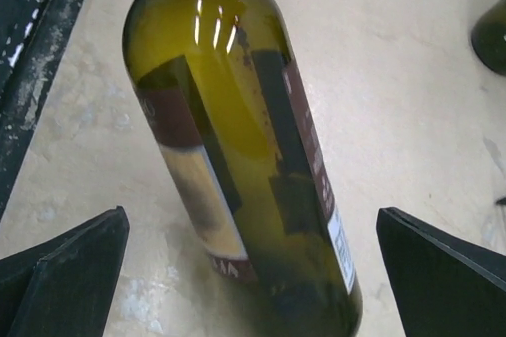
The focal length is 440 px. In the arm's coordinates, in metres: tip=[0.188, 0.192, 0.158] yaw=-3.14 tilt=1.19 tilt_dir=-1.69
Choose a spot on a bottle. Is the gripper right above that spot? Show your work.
Bottle: at (205, 41)
Going straight down, the gripper lands at: (214, 243)
Offset right in the image ≈ -0.019 m
Offset up in the image ≈ 0.065 m
Image right, in the arm's axes = (cos(yaw), sin(yaw)) = (cos(-3.14), sin(-3.14)) = (-1.000, -0.002)
Image up, in the arm's axes = (-sin(yaw), cos(yaw)) = (0.002, -1.000)
Move = offset right × image right + offset up × image up = -0.019 × (-1.000, -0.002) + 0.065 × (0.002, -1.000) = (0.019, -0.065) m
Goal = tip + move = (0.188, 0.192) + (0.019, -0.065) = (0.207, 0.127) m
Distance to move = √(0.019² + (-0.065)²) = 0.068 m
Lined up (within 0.02 m)? 0.068 ≥ 0.02, so no
